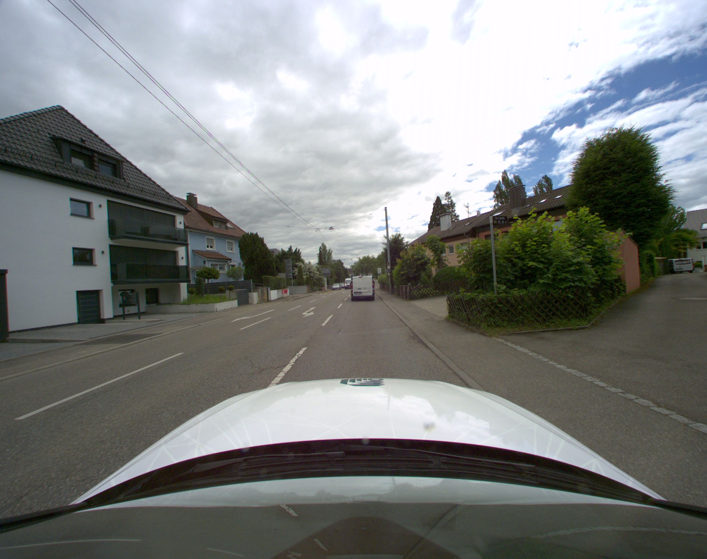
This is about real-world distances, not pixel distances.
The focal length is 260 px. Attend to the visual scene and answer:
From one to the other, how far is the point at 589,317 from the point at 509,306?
2100 millimetres

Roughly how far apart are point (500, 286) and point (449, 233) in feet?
89.2

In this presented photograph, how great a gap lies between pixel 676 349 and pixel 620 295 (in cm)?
767

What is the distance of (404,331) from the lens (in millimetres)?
7920

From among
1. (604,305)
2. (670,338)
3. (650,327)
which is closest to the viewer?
(670,338)

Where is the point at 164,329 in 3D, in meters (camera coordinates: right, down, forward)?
(-7.84, 2.04, 10.72)

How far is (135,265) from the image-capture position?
17.1m

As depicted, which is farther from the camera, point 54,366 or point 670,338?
point 54,366

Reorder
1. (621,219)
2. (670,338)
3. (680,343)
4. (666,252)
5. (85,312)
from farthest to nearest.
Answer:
(666,252) > (621,219) > (85,312) > (670,338) > (680,343)

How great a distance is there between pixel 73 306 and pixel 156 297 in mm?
5616

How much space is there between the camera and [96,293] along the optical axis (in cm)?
1507

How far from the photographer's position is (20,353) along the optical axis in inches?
296

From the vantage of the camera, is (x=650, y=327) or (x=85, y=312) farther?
(x=85, y=312)

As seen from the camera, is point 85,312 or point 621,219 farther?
point 621,219

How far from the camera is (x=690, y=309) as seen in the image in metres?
7.20

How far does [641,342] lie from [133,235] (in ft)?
71.9

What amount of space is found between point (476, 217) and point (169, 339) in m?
33.6

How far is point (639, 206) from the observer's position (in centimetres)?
1605

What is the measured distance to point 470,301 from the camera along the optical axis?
7.47 meters

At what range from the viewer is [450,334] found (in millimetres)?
6945

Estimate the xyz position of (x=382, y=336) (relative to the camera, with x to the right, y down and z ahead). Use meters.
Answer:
(0.66, 1.60, 7.39)

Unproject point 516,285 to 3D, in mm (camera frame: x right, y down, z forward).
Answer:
(4441, 217, 7446)

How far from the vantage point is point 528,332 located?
20.7ft
